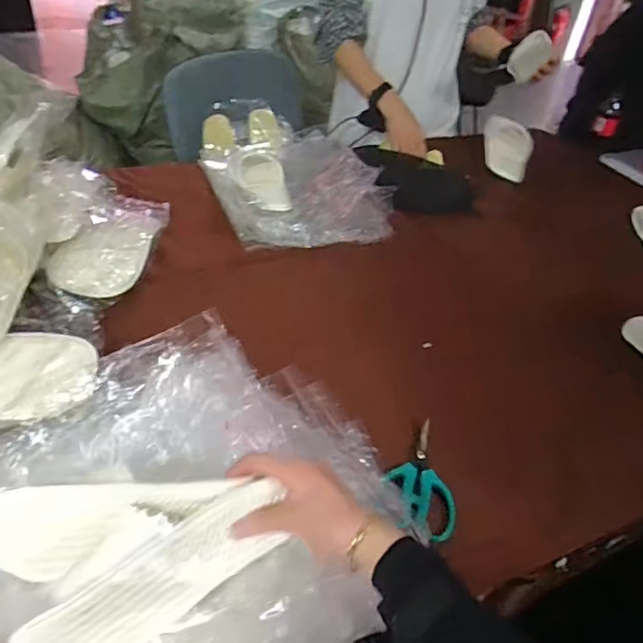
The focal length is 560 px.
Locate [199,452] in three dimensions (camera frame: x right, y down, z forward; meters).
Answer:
(-0.121, 0.130, 0.559)

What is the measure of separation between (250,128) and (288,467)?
4.918ft

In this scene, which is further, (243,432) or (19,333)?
(19,333)

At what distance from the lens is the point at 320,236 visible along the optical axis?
0.970 meters

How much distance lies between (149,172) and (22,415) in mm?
681

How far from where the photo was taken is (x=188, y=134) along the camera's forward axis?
1.772m

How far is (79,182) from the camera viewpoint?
868mm

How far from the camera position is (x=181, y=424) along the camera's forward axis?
0.558 m

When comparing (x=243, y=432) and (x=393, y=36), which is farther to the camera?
(x=393, y=36)

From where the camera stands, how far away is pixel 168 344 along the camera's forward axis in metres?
0.610

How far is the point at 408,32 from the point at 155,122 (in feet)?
3.739

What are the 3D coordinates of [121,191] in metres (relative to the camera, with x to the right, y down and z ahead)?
(-0.370, -0.241, 1.038)

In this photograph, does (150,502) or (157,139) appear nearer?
(150,502)

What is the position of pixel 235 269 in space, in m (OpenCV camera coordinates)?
(-0.149, -0.091, 0.974)

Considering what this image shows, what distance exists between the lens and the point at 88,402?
1.875 ft

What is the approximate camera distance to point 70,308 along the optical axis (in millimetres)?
729

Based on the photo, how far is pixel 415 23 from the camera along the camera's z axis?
49.87 inches

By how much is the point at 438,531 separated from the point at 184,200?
0.742 meters

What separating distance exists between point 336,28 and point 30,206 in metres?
0.794

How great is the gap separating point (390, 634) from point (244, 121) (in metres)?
1.681

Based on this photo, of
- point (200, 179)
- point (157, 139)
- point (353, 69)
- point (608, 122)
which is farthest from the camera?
point (157, 139)

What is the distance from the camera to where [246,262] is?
0.974 m

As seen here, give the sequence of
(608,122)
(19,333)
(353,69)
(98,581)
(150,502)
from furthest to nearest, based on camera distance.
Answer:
(608,122), (353,69), (19,333), (150,502), (98,581)
